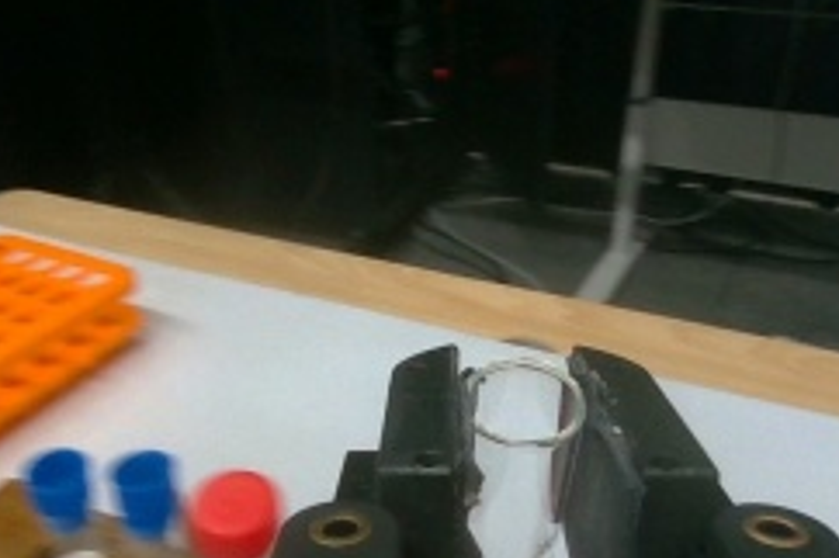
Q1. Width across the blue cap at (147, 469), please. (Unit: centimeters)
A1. 1.3 centimeters

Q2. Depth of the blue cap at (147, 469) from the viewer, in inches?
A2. 7.6 inches

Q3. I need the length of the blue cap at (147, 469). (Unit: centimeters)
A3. 2.2 centimeters

